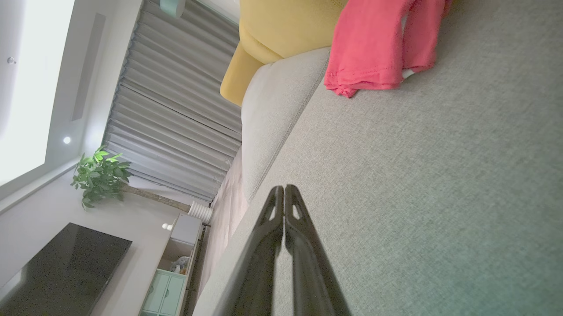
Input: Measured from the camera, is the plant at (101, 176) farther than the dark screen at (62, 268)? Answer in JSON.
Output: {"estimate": true}
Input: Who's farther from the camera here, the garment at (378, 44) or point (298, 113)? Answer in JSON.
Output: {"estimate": "point (298, 113)"}
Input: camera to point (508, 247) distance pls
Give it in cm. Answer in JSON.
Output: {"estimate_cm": 10.3}
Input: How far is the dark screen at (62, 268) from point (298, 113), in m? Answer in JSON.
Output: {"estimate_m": 2.729}
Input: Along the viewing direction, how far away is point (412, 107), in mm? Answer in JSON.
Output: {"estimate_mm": 177}
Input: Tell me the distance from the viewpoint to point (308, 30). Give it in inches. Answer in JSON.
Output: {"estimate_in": 25.5}
